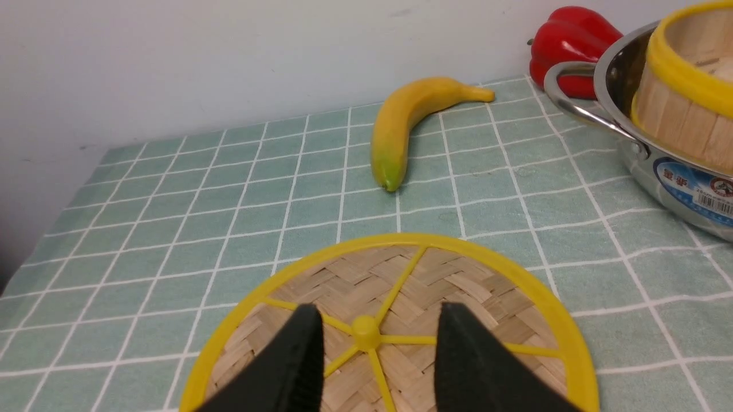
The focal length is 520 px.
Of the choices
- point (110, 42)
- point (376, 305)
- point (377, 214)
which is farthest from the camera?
point (110, 42)

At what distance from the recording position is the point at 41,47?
1.838 ft

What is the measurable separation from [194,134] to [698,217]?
52.3cm

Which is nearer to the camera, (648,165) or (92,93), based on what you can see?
(648,165)

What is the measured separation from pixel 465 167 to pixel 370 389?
0.24 m

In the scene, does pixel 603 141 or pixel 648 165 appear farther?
pixel 603 141

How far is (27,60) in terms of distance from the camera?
1.872 ft

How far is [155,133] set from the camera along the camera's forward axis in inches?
24.69

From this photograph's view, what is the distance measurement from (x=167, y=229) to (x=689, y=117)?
16.16 inches

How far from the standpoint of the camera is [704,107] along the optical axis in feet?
0.93

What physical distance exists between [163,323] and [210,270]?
0.181 ft

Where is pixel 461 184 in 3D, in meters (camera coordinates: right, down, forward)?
(0.077, -0.023, 0.431)

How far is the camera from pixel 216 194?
0.50m

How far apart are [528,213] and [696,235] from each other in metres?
0.11

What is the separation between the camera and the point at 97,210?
1.726ft

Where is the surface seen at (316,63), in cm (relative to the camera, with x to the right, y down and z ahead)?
(-5.6, -16.3, 56.6)

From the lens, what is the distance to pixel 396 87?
57.9cm

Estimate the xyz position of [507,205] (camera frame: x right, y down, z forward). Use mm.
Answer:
(106, -5, 397)

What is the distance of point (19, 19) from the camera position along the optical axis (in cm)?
54.0

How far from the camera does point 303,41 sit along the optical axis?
0.55m

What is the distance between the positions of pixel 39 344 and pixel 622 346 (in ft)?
1.29

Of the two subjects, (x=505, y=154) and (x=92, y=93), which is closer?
(x=505, y=154)

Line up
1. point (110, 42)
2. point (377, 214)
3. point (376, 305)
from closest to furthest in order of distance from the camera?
1. point (376, 305)
2. point (377, 214)
3. point (110, 42)
